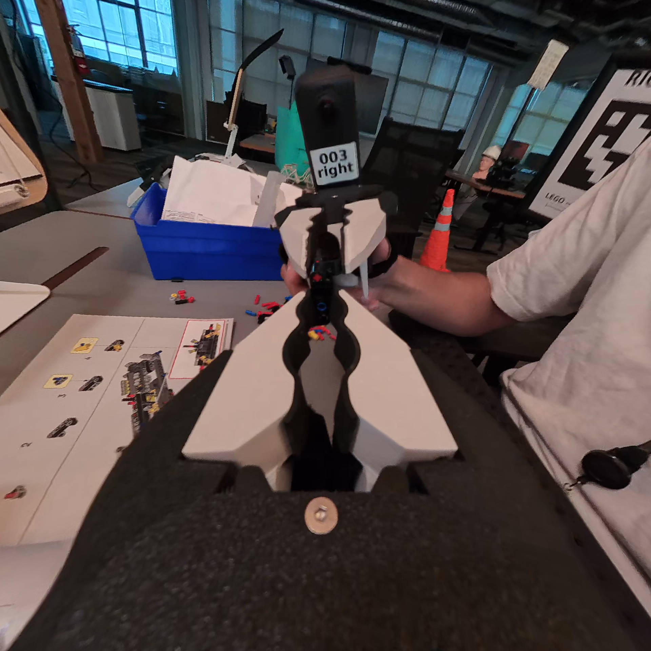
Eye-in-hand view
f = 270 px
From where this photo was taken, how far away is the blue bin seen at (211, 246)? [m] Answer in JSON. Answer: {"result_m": 0.431}
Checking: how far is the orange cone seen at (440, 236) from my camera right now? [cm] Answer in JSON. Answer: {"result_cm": 212.1}
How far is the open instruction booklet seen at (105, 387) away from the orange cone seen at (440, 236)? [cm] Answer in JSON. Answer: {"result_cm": 228.5}
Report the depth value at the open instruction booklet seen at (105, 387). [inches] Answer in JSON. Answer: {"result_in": 10.9}
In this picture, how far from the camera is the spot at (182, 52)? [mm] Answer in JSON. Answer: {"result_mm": 4901}
